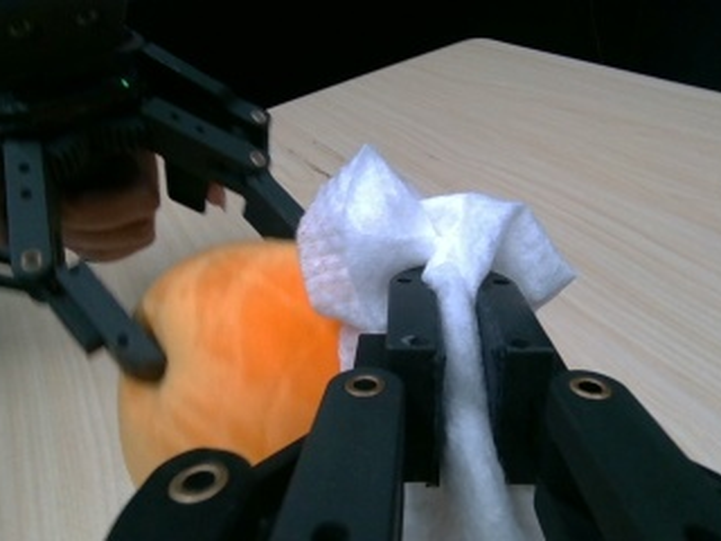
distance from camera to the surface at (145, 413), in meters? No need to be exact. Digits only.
0.14
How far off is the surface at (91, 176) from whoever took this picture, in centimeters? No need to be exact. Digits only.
21
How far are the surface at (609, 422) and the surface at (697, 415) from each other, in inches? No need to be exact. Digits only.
7
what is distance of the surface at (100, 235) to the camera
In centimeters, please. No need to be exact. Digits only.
22
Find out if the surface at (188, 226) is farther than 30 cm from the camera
Yes.
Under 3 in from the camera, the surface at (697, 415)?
No.
